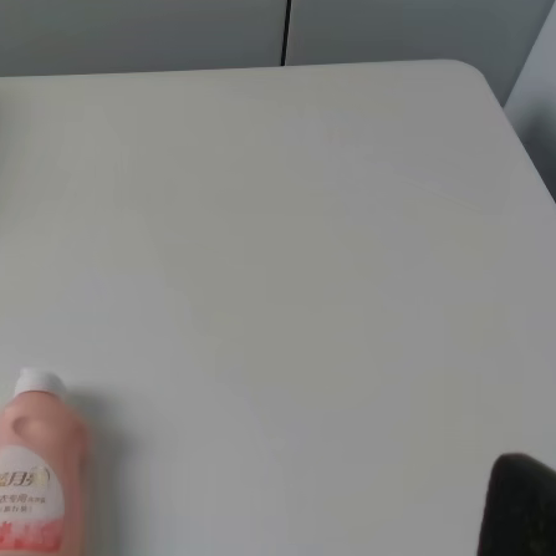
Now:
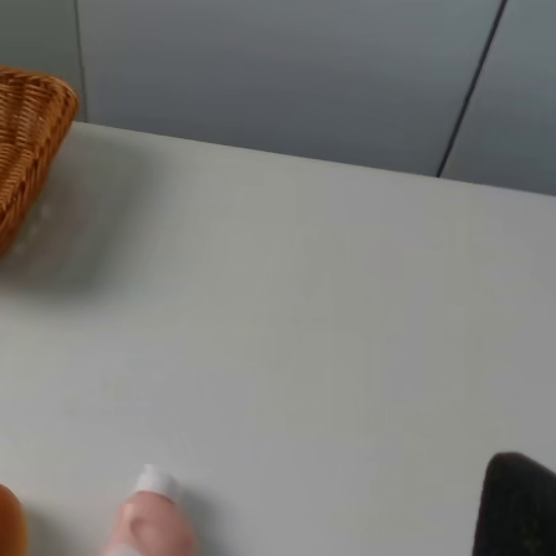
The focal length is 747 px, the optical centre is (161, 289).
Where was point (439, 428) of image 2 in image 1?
[321, 279]
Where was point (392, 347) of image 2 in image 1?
[260, 220]
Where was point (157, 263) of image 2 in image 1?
[4, 192]
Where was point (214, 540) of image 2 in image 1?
[113, 432]
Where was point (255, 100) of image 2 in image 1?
[82, 40]
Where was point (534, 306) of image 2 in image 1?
[387, 159]
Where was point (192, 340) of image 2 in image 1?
[55, 254]
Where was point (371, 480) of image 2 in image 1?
[264, 340]
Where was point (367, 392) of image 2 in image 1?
[244, 263]
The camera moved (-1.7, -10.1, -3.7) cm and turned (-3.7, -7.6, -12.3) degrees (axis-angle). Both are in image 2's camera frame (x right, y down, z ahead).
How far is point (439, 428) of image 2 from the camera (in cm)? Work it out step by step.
Match in image 1: (321, 279)
Lens distortion: small
Without the rotation = (321, 279) rotated by (3.7, 7.6, 12.3) degrees = (432, 276)
Parallax in y = 276 − 428 = -152 px
Pixels from centre = 276 − 289 = -13 px
Depth = (focal length × move down − pixels from centre × move ahead) ÷ parallax = (747 × (-10.1) − (-13) × (-3.7)) ÷ (-152) = (-7544.7 − 48.1) ÷ (-152) = -7592.8 ÷ (-152) = 50.0 cm
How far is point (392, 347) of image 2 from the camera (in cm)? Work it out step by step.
Match in image 1: (260, 220)
Lens distortion: small
Without the rotation = (260, 220) rotated by (3.7, 7.6, 12.3) degrees = (382, 203)
Parallax in y = 203 − 347 = -144 px
Pixels from centre = 203 − 289 = -86 px
Depth = (focal length × move down − pixels from centre × move ahead) ÷ parallax = (747 × (-10.1) − (-86) × (-3.7)) ÷ (-144) = (-7544.7 − 318.2) ÷ (-144) = -7862.9 ÷ (-144) = 54.6 cm
